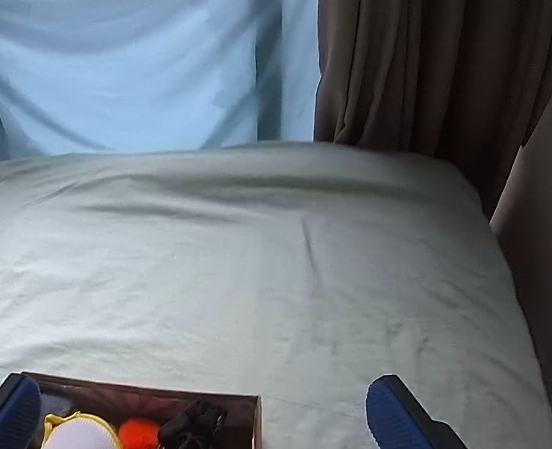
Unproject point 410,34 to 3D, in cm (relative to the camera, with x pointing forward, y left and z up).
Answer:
(73.7, -29.5, 39.6)

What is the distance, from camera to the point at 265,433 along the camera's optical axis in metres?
0.455

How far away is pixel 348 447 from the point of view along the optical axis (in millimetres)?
444

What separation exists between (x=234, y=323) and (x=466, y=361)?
0.363m

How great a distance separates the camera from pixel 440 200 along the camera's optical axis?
2.564ft

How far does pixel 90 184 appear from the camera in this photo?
781 mm

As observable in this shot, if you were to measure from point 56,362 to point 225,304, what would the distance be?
0.899ft

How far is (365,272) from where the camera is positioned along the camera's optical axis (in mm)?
652

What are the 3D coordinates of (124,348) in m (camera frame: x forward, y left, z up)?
(0.530, 0.217, -0.179)

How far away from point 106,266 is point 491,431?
0.671m

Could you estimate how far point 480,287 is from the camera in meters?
0.635

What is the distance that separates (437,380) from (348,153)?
1.653 feet

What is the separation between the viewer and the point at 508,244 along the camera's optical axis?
916mm

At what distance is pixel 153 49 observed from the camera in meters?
0.925

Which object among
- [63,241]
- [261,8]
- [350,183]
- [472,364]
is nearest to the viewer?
[472,364]

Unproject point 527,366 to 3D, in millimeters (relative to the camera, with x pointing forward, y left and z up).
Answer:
(520, -417, -206)

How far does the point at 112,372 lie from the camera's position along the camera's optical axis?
1.641 feet

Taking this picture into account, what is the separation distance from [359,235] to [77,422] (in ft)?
1.793

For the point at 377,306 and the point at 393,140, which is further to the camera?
the point at 393,140

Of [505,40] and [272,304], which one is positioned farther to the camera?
[505,40]

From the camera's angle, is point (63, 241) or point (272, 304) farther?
point (63, 241)

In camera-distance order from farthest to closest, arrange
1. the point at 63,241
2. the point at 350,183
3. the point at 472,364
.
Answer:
1. the point at 350,183
2. the point at 63,241
3. the point at 472,364

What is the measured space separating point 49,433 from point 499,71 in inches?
41.68
